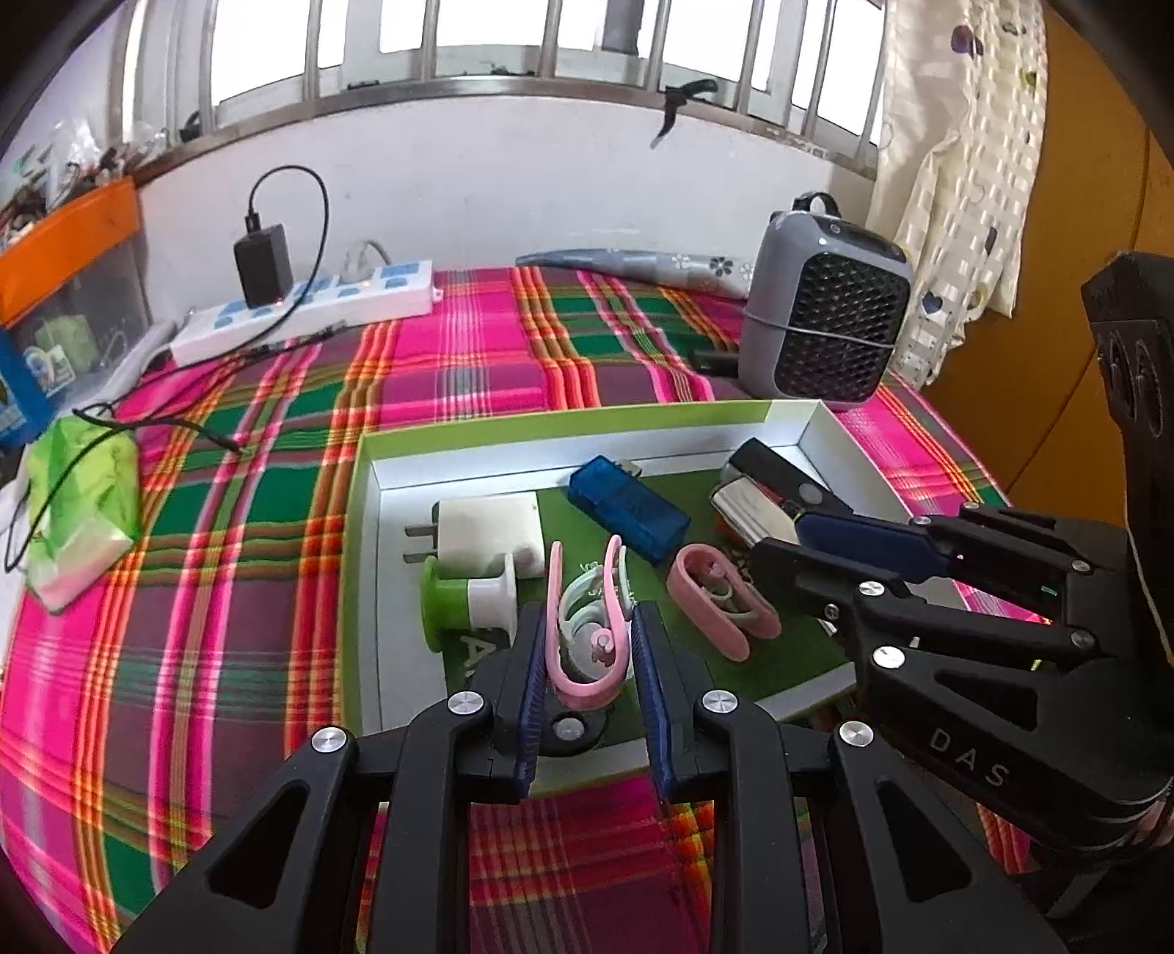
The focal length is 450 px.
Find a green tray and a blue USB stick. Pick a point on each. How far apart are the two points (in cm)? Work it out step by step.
Green tray: at (551, 430), depth: about 19.9 cm
Blue USB stick: at (632, 507), depth: about 18.6 cm
Gap across the image: about 4.8 cm
Depth gap = 19.9 - 18.6 = 1.3 cm
Total distance = sqrt(gap across the image^2 + depth gap^2) = sqrt(4.8^2 + 1.3^2) = 5.0 cm
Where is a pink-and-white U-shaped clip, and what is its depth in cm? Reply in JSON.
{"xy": [588, 665], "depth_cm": 11.5}
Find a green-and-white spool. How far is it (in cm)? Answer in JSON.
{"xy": [463, 599], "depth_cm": 13.9}
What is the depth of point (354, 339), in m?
0.30
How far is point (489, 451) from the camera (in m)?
0.20
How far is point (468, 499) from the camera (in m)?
0.17
